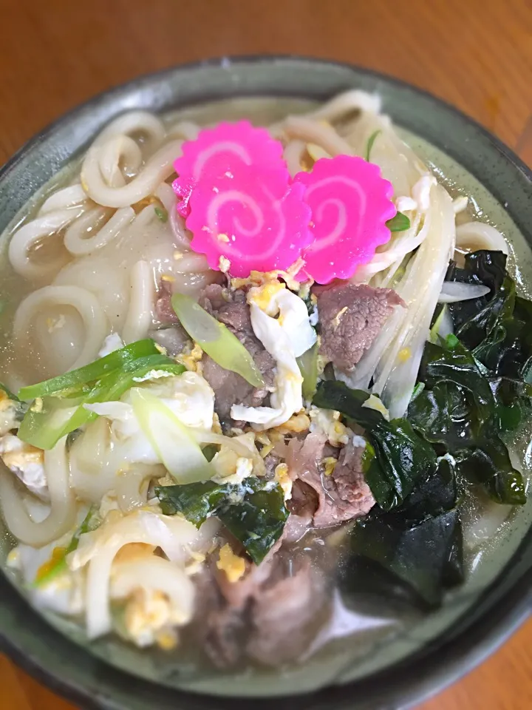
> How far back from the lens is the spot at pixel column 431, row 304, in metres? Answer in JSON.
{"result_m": 0.26}
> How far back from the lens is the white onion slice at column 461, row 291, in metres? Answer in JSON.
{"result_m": 0.26}
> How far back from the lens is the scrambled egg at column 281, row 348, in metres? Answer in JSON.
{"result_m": 0.25}
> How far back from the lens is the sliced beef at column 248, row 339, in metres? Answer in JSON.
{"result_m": 0.25}
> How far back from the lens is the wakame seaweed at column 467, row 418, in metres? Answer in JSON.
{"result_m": 0.25}
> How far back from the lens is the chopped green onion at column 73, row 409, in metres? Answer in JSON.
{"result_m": 0.24}
